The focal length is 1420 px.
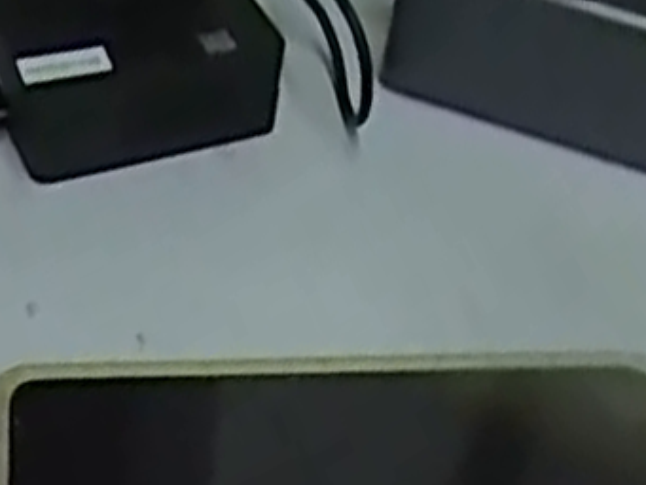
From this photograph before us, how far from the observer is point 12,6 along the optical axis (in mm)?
434

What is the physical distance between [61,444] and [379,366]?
0.082m

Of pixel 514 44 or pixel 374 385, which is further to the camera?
pixel 514 44

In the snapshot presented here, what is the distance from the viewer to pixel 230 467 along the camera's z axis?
34.1 cm

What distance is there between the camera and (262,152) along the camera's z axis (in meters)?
0.432

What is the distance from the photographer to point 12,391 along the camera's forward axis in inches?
13.15

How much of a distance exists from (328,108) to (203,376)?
0.123 metres

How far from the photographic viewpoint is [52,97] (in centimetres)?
39.8

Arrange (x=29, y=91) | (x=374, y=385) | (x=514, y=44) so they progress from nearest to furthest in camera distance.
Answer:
(x=374, y=385)
(x=29, y=91)
(x=514, y=44)

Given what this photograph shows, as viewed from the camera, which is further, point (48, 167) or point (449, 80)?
point (449, 80)

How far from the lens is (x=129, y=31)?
404 millimetres

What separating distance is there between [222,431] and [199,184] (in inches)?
4.20

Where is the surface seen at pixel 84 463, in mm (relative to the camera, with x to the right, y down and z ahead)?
(-56, 52, 329)

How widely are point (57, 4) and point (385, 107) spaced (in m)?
0.106

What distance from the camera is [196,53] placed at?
0.408 m

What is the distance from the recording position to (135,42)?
0.405 meters

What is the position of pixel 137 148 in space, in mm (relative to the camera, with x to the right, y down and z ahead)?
(-54, -28, 414)

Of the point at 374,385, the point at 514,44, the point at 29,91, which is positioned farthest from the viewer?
the point at 514,44

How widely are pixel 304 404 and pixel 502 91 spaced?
148mm

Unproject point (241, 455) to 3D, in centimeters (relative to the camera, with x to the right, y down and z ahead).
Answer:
(-2.0, 5.1, 34.3)

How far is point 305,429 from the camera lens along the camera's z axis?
0.347 metres

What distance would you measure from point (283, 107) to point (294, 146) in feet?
0.041

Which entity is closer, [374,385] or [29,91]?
[374,385]
